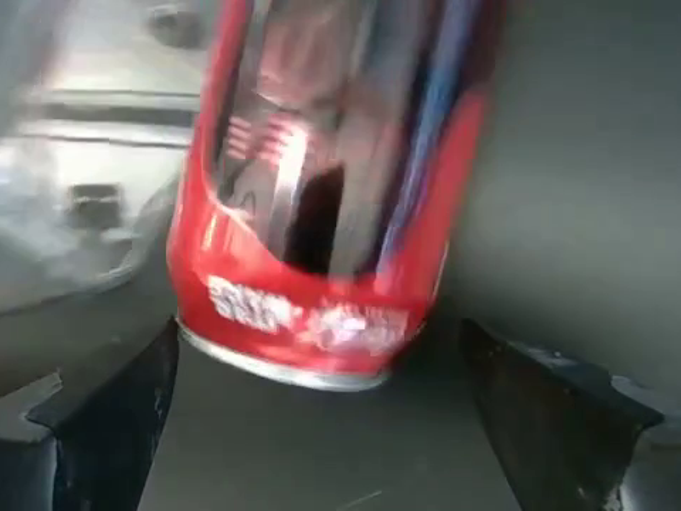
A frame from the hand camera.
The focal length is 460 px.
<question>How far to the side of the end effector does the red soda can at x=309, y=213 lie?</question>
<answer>Maybe 0.4 centimetres left.</answer>
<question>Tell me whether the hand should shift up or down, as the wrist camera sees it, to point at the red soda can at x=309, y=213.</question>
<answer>Shift up, then it points at the red soda can at x=309, y=213.</answer>
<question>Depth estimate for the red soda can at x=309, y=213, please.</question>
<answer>9.1 centimetres from the camera.</answer>
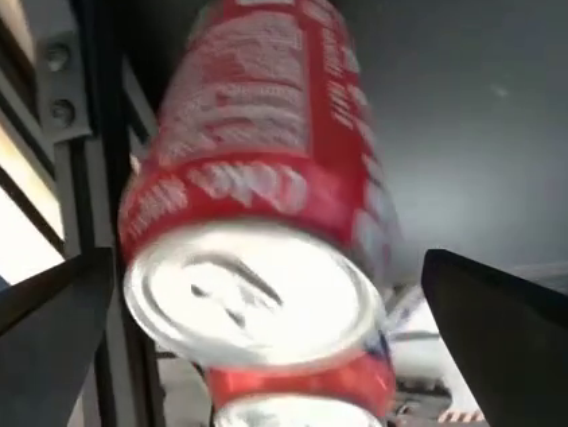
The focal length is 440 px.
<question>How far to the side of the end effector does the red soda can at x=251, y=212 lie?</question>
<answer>Maybe 0.6 centimetres left.</answer>
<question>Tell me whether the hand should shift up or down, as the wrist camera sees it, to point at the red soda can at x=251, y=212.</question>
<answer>Shift up, then it points at the red soda can at x=251, y=212.</answer>
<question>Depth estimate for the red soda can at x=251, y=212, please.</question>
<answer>8.4 centimetres from the camera.</answer>
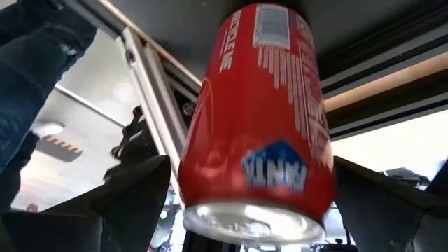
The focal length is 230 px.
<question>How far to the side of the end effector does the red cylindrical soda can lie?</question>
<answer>Maybe 0.2 centimetres right.</answer>
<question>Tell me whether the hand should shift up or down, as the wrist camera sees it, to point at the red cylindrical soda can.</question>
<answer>Shift up, then it points at the red cylindrical soda can.</answer>
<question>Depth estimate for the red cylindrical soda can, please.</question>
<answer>8.2 centimetres from the camera.</answer>
